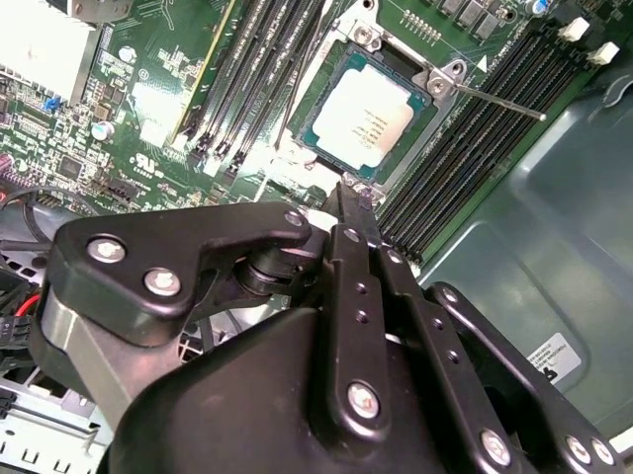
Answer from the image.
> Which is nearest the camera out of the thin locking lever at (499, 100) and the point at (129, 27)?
The thin locking lever at (499, 100)
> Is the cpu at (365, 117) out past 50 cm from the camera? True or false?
False
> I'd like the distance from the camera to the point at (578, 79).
About 20.0 cm
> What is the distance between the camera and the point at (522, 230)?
About 19.9 cm
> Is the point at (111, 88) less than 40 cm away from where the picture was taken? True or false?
True
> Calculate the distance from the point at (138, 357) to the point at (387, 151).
About 17.7 cm
